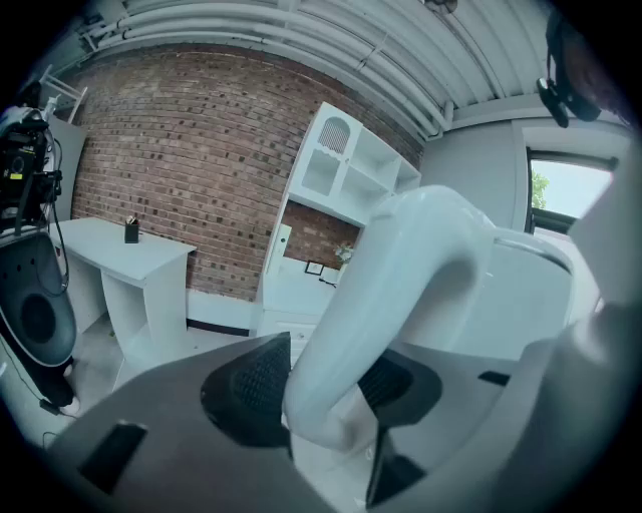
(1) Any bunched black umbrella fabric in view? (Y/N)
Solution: N
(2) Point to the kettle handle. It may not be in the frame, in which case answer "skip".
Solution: (381, 302)
